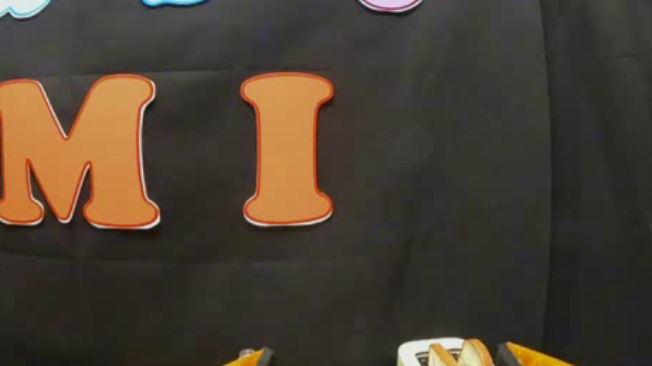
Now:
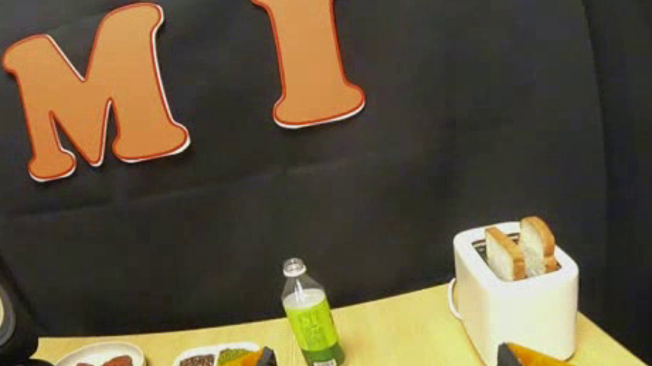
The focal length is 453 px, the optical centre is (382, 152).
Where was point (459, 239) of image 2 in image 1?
[404, 348]
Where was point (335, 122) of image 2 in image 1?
[300, 226]
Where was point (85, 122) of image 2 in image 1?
[60, 179]
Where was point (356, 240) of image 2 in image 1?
[303, 335]
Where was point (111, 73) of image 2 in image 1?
[94, 137]
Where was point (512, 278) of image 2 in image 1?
out of view
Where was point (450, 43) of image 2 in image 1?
[420, 162]
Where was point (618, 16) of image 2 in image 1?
[582, 150]
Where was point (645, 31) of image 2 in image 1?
[605, 168]
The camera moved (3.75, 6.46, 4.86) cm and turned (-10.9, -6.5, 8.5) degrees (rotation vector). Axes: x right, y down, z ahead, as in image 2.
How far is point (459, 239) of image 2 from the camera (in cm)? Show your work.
In image 1: (404, 348)
Lens distortion: too large to triangulate
Depth by eye ≈ 63.5 cm
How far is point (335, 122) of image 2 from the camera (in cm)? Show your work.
In image 1: (300, 226)
Lens distortion: too large to triangulate
Depth by eye ≈ 79.1 cm
